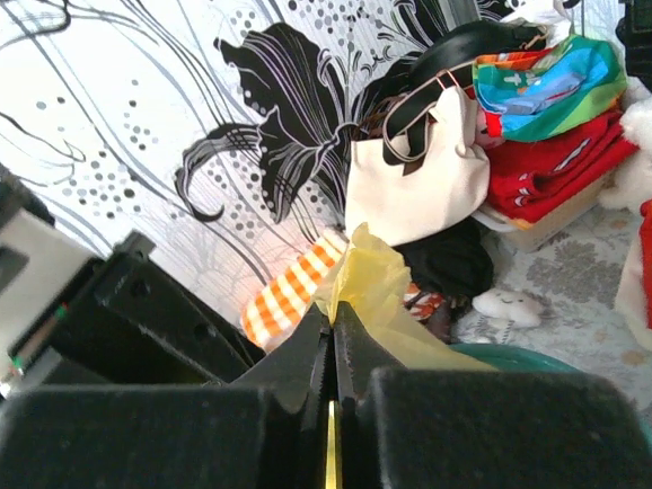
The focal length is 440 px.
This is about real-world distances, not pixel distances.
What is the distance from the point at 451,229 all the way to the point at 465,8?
417 mm

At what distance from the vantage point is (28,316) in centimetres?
15.8

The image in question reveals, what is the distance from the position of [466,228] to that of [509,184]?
0.114 meters

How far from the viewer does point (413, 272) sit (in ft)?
2.277

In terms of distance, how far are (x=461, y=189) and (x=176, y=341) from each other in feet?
1.734

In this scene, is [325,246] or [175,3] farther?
[325,246]

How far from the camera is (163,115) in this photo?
664 mm

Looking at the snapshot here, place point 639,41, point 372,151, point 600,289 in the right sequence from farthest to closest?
point 372,151 → point 600,289 → point 639,41

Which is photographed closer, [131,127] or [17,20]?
[17,20]

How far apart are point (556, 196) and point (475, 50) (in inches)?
10.34

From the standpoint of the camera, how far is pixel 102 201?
2.208 ft

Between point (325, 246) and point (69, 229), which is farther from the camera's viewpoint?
point (325, 246)

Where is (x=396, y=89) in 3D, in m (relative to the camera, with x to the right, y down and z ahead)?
(0.133, -0.293, 0.832)

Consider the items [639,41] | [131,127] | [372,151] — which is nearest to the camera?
[639,41]

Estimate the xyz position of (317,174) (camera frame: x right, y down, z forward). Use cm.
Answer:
(-1.6, -13.2, 82.9)

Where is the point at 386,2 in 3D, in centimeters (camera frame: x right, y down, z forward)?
(10.4, -41.5, 75.4)

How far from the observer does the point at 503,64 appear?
653mm

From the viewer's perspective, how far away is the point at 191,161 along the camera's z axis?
2.337 ft

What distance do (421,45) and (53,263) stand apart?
80.7 cm

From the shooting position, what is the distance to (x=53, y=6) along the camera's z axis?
553 millimetres

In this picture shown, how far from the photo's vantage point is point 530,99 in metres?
0.616

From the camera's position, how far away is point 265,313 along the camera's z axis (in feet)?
2.580

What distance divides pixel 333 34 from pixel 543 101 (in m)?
0.351
